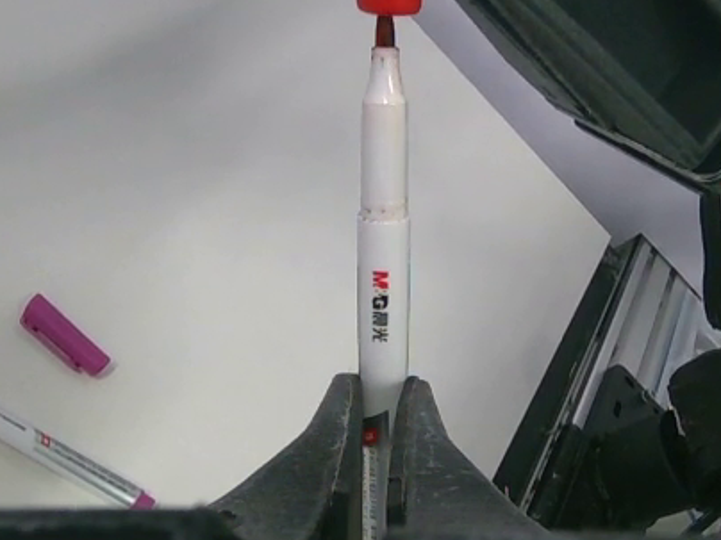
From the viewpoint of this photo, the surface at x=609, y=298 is 595 mm away.
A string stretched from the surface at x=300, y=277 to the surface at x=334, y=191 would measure 79 mm.
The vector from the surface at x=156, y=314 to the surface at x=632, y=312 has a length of 421 mm.
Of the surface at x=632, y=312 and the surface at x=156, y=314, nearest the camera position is the surface at x=156, y=314.
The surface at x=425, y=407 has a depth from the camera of 124 mm.
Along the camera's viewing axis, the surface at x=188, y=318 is 356 mm out.
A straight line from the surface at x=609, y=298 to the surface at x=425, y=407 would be 514 mm long.
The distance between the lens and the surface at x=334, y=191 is 464 mm.
